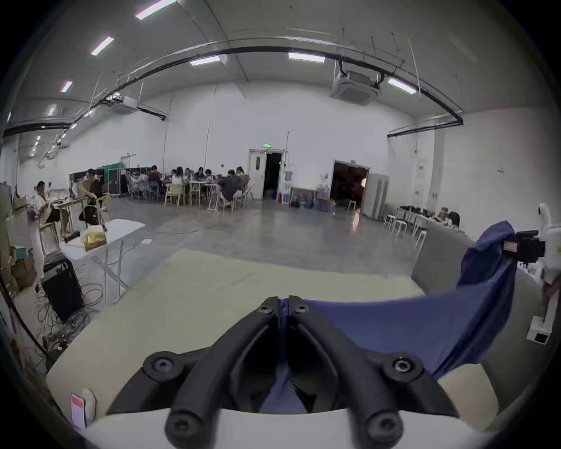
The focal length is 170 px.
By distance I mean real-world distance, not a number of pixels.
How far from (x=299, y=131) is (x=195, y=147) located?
4512 mm

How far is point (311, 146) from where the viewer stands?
6161 millimetres

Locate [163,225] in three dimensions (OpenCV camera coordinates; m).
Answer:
(-2.405, 0.011, 2.883)

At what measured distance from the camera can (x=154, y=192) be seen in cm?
442.8

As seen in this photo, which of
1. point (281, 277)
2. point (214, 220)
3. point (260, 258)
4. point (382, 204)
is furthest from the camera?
point (382, 204)

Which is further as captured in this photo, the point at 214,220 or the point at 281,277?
the point at 214,220

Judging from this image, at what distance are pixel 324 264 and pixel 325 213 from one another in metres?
3.845

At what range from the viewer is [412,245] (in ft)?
11.815

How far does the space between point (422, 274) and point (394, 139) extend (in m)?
7.609

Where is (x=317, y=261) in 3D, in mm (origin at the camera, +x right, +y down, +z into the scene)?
(535, 538, 2377)

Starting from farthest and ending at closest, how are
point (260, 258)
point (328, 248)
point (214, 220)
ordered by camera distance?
point (214, 220), point (328, 248), point (260, 258)

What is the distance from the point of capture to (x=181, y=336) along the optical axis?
1.666 feet

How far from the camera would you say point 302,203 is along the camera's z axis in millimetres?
6169

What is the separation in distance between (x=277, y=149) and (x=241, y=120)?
6.485ft

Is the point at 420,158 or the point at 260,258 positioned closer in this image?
the point at 260,258

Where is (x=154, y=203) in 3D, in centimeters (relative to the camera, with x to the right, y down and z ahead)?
(-421.0, -71.3, 449.0)

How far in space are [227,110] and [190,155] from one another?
2.543 m

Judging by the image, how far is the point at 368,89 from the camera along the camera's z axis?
239.8 cm

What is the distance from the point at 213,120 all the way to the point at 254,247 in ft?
20.780

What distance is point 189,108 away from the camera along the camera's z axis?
561.1 cm

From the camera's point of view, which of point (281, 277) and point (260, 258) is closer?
point (281, 277)

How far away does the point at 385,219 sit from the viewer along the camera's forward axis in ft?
17.525

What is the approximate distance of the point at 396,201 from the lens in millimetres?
6554
